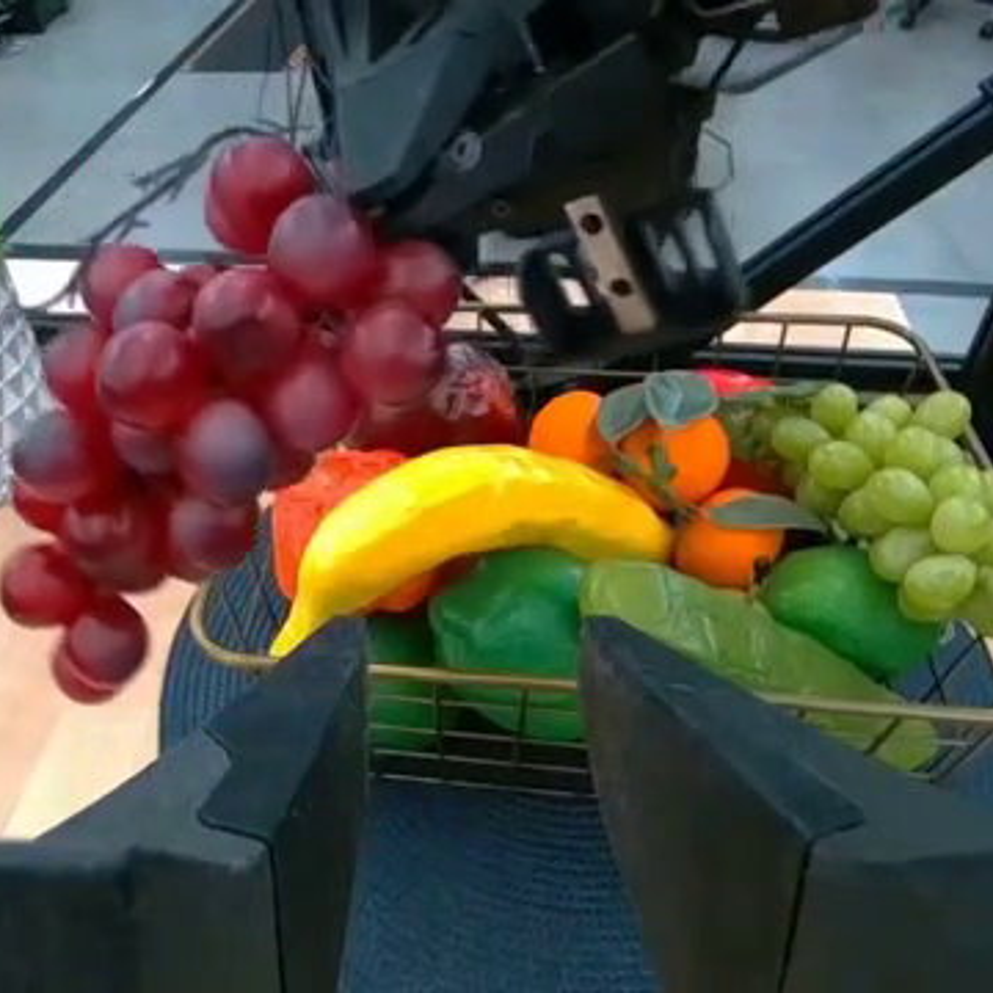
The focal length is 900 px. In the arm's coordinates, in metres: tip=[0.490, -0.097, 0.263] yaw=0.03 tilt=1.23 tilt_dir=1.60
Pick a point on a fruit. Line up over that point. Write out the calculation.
Fruit: at (724, 553)
Going straight down, the gripper lands: below the picture
Offset right in the picture ≈ 0.114 m
Offset up in the picture ≈ 0.177 m
Picture right, in the arm's axes = (cos(yaw), sin(yaw)) = (cos(0.03), sin(0.03)) = (1.000, 0.030)
Picture up, in the arm's axes = (-sin(yaw), cos(yaw)) = (-0.030, 1.000)
Move = offset right * picture right + offset up * picture up = 0.114 * (1.000, 0.030) + 0.177 * (-0.030, 1.000) = (0.109, 0.180) m
New position = tip + move = (0.490, -0.097) + (0.109, 0.180) = (0.599, 0.083) m
Distance to move = sqrt(0.109^2 + 0.180^2) = 0.210 m
Lined up already (within 0.02 m)? 0.210 >= 0.02, so no
